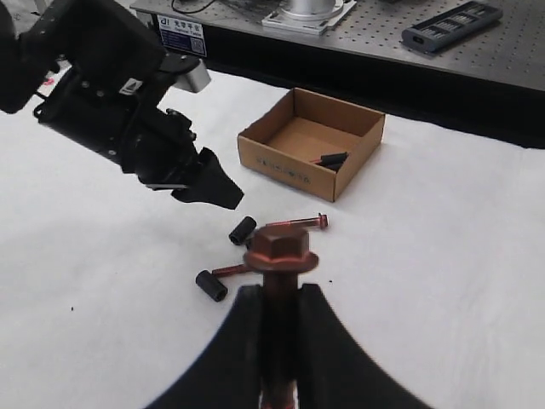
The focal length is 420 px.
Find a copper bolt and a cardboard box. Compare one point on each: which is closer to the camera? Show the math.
Copper bolt: pixel (320, 221), depth ~ 49.2 cm
Cardboard box: pixel (309, 125), depth ~ 65.1 cm
Compare the depths: 49.2 < 65.1
Closer to the camera: copper bolt
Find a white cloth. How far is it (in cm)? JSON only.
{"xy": [430, 274], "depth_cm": 45.2}
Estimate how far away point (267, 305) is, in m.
0.103
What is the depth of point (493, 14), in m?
0.731
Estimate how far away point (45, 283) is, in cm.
46.7
